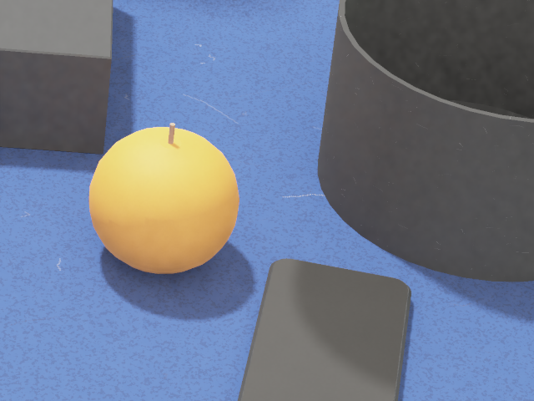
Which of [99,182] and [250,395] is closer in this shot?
[250,395]

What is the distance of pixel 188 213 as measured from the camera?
0.83m

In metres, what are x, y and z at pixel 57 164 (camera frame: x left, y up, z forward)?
(0.107, 0.019, 0.934)

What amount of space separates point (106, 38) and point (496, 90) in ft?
0.76

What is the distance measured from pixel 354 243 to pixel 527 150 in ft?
0.35

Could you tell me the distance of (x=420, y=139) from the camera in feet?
2.83

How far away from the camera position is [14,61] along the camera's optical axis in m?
0.91

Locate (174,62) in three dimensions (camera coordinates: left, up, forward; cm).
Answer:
(5.2, 7.8, 103.2)

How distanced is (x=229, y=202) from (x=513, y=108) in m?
0.24

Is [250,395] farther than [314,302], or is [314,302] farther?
[314,302]

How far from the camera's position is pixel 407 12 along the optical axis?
985 mm

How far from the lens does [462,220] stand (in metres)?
0.88

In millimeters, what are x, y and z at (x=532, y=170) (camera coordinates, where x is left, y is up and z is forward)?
(-125, 14, 858)

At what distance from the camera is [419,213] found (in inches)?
34.81

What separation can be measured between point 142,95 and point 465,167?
0.22 meters

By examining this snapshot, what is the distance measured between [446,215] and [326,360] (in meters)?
0.11

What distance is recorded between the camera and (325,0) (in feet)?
3.65

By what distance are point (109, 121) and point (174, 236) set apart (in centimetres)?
15.8

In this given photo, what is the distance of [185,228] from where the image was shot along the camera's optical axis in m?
0.83

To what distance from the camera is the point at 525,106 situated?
102.0 centimetres
